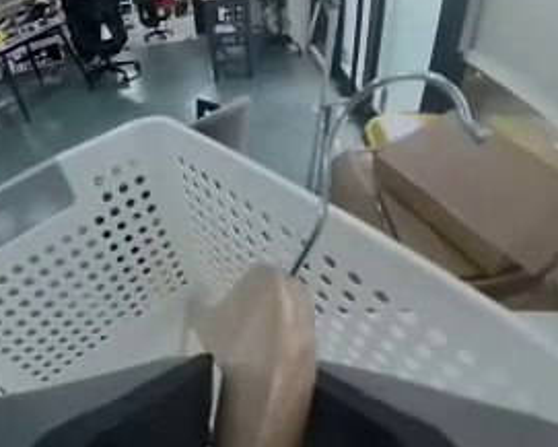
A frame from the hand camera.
Does the camera see point <303, 97> from a shorter distance than point <388, 371>? (yes/no)
=> No
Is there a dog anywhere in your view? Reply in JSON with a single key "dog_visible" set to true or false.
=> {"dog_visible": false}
Estimate how far from the lens the white perforated container at <33, 283> is. I need it in cm. Tell me briefly.
=> About 21.3 centimeters.
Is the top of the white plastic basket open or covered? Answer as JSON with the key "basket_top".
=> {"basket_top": "open"}
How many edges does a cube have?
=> A cube has 12 edges.
How far off is point <182, 29> from whoever took this picture, in cm? Answer in a sentence.
=> It's 409.6 centimeters away.
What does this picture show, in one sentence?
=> A wooden clothes hanger with a metal hook is held between dark gripper fingers over a white plastic basket with holes, with an office-like room in the background.
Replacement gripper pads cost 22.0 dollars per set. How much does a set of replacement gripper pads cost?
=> 22.0 dollars
